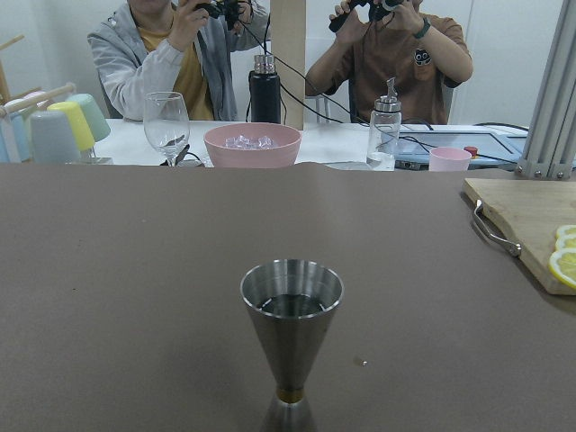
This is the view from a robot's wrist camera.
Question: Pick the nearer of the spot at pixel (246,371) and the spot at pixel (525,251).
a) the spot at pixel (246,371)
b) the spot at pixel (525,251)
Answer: a

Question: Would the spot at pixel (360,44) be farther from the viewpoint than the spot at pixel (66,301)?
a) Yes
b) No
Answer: a

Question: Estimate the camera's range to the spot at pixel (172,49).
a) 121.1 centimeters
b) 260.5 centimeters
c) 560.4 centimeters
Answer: a

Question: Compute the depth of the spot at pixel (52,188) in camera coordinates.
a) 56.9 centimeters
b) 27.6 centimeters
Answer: a

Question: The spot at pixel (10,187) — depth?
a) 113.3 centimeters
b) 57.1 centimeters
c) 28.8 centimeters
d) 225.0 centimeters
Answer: b

